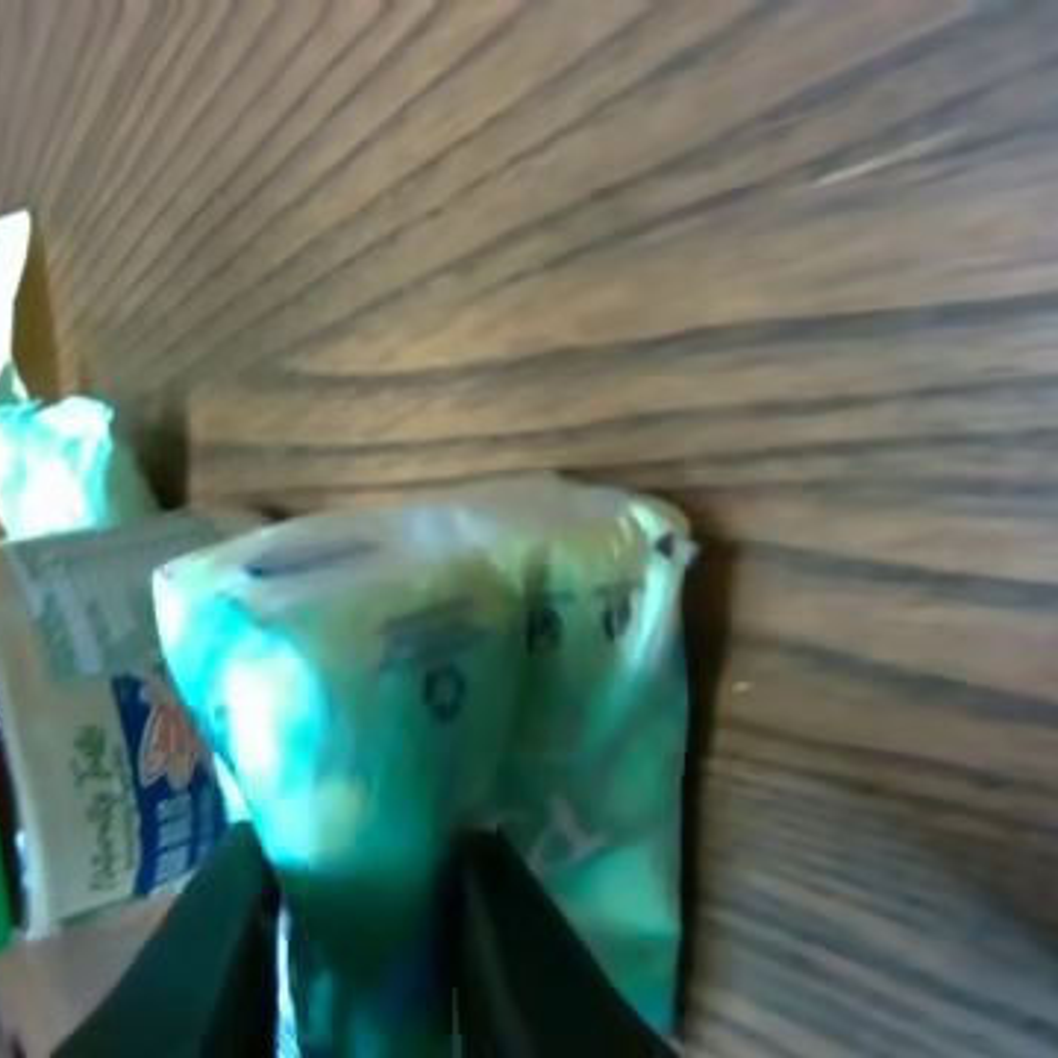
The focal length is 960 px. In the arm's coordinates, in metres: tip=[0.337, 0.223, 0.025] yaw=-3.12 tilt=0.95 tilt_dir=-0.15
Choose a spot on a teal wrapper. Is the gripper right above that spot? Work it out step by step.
Teal wrapper: pixel (424, 648)
Where the gripper would land: (637, 764)
Offset right in the picture ≈ 0.008 m (measured parallel to the ground, though from here the point appears left of the landing spot)
Offset up in the picture ≈ 0.028 m
Picture right, in the arm's axes = (cos(yaw), sin(yaw)) = (cos(-3.12), sin(-3.12)) = (-1.000, -0.022)
Picture up, in the arm's axes = (-sin(yaw), cos(yaw)) = (0.022, -1.000)
Move = offset right × picture right + offset up × picture up = 0.008 × (-1.000, -0.022) + 0.028 × (0.022, -1.000) = (-0.007, -0.028) m
Goal = tip + move = (0.337, 0.223) + (-0.007, -0.028) = (0.330, 0.195) m
Length of the move = √((-0.007)² + (-0.028)²) = 0.029 m
Lined up (within 0.02 m)? 0.029 ≥ 0.02, so no
